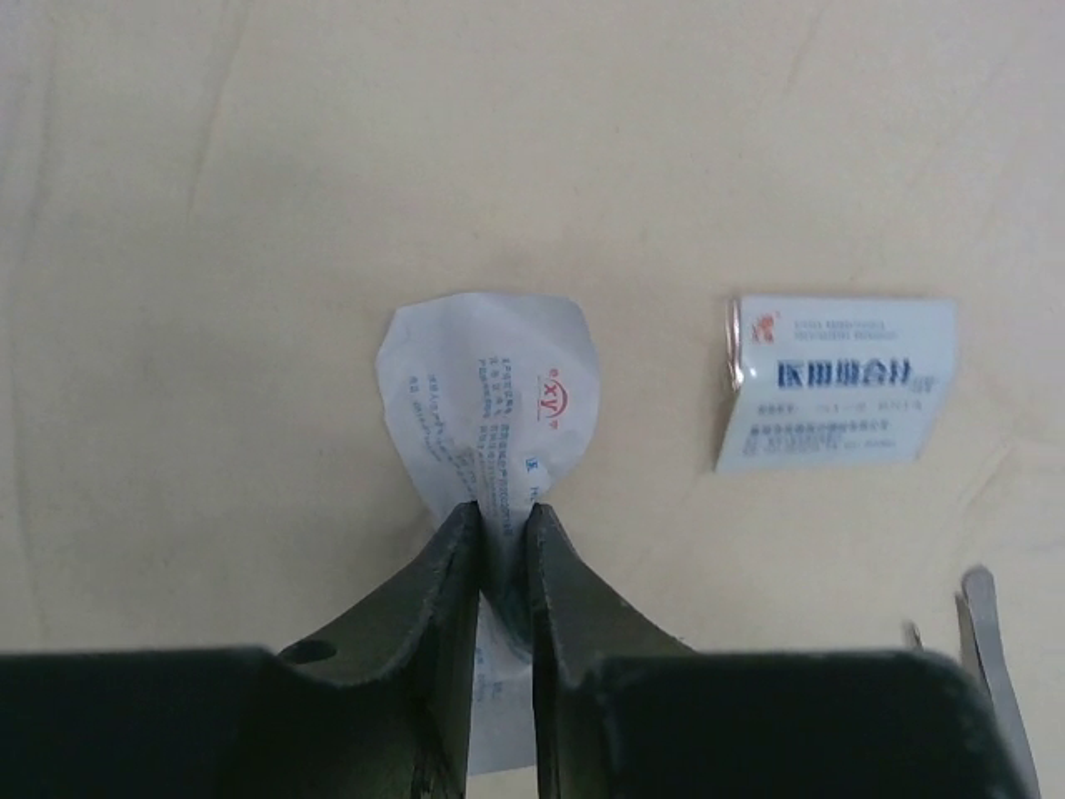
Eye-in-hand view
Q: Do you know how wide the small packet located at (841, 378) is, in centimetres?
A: About 4.5 centimetres across.
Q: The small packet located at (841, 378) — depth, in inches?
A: I'd say 6.4 inches.
